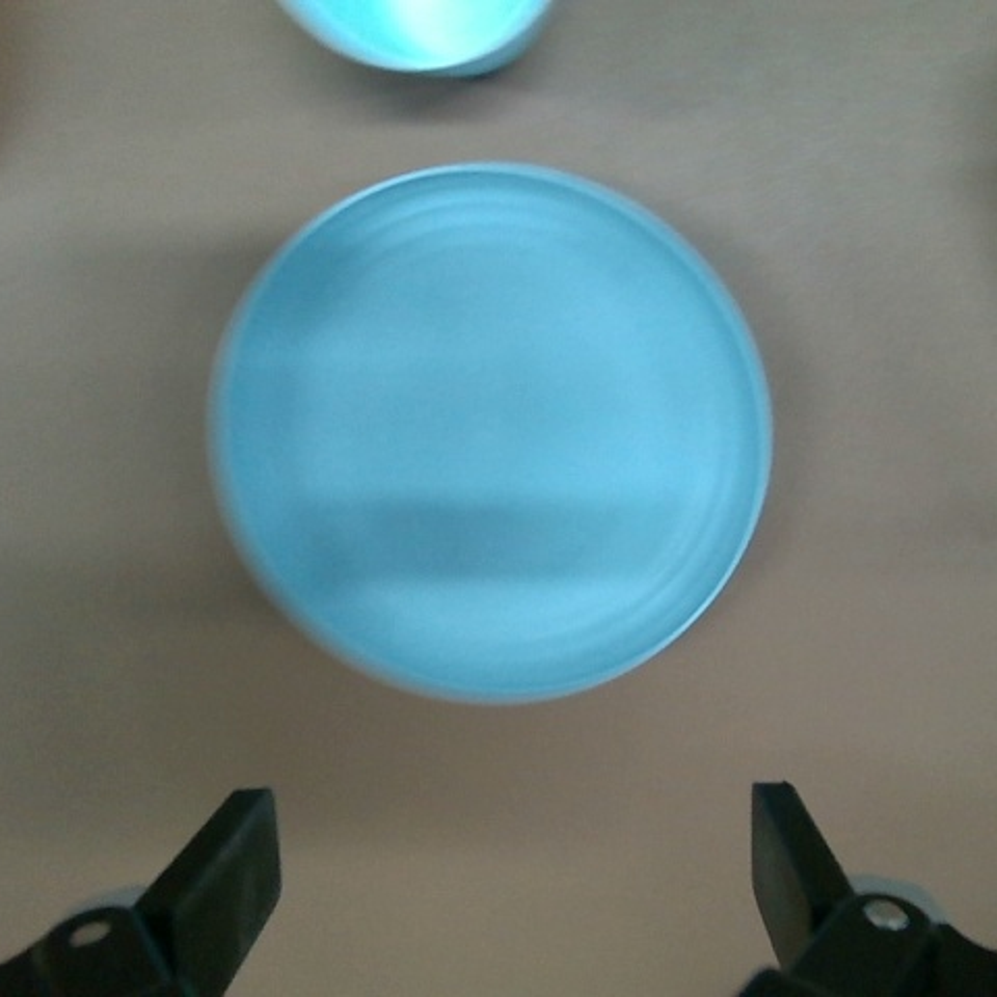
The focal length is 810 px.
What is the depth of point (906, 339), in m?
0.300
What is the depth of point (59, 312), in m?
0.301
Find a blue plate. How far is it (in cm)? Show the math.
Pixel: (493, 424)
Edge pixels: (212, 433), (769, 433)
Span in pixels = 769 - 212 = 557 px
Real span ≈ 21.1 cm
Depth = focal length · real span / span in pixels = 810 · 21.1 / 557 = 30.7 cm
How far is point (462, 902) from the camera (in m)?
0.389
